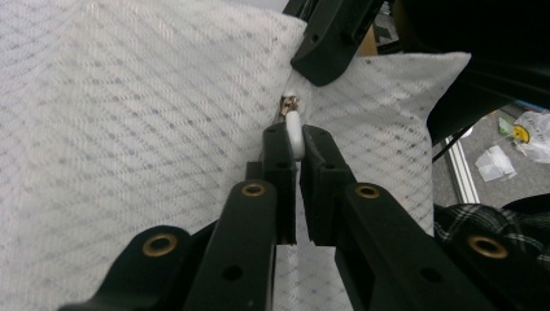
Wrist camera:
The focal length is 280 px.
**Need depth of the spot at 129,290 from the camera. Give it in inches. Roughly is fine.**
2

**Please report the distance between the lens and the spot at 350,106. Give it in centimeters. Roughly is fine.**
15

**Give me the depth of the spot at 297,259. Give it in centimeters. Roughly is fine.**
12

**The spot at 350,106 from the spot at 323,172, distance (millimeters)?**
81

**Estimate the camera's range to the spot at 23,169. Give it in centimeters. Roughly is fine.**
11

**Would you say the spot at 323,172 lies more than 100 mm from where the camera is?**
No.

